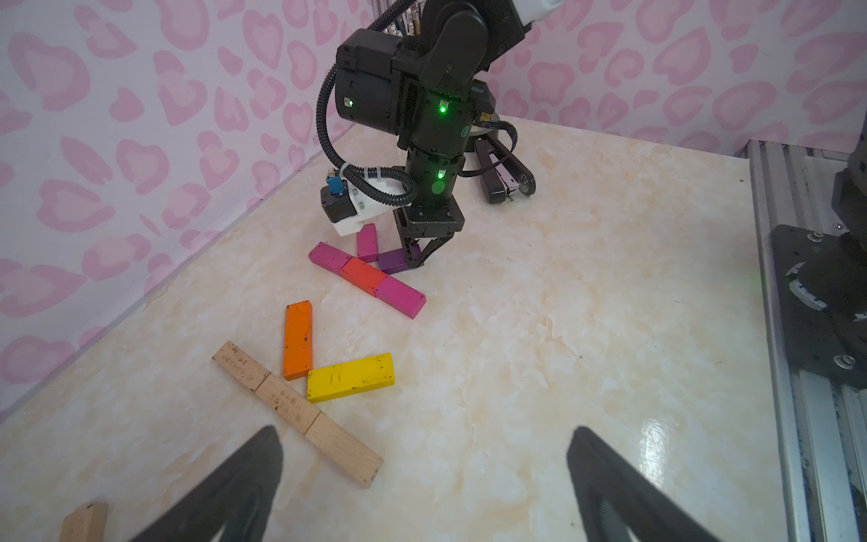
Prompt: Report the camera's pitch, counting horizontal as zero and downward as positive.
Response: 52°

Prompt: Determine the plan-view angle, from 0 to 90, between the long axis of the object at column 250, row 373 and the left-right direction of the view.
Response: 30°

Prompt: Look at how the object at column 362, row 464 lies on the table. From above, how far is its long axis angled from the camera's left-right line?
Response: 30°

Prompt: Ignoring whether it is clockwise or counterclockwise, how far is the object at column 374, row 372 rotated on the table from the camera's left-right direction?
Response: 11°

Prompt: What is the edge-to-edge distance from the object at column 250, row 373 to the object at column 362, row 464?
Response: 3.1 inches

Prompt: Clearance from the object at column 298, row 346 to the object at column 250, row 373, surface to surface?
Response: 0.7 inches

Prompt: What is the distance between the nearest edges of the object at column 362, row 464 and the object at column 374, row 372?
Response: 0.7 inches

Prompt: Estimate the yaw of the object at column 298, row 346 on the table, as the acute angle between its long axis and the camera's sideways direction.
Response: 76°

